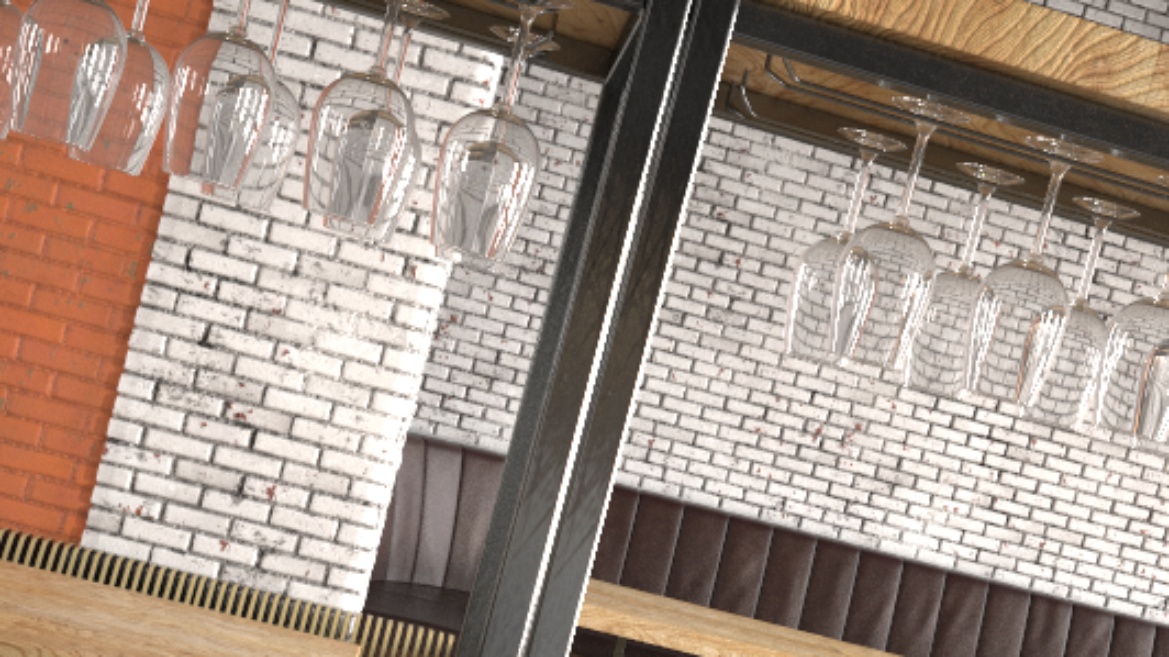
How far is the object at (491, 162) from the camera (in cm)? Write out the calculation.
Edge pixels: (524, 27), (458, 258)
Real span ≈ 27.5 cm
Span in the image = √((524 - 458)² + (258 - 27)²) = 240 px
Focal length ≈ 1950 px
Depth = focal length × real span / span in the image = 1950 × 27.5 / 240 = 223.4 cm
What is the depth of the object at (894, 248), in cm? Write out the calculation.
Edge pixels: (940, 105), (854, 370)
Real span ≈ 28.8 cm
Span in the image = √((940 - 854)² + (370 - 105)²) = 279 px
Depth = focal length × real span / span in the image = 1950 × 28.8 / 279 = 201.3 cm
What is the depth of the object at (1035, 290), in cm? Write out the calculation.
Edge pixels: (1075, 144), (994, 399)
Real span ≈ 27.9 cm
Span in the image = √((1075 - 994)² + (399 - 144)²) = 268 px
Depth = focal length × real span / span in the image = 1950 × 27.9 / 268 = 203.0 cm
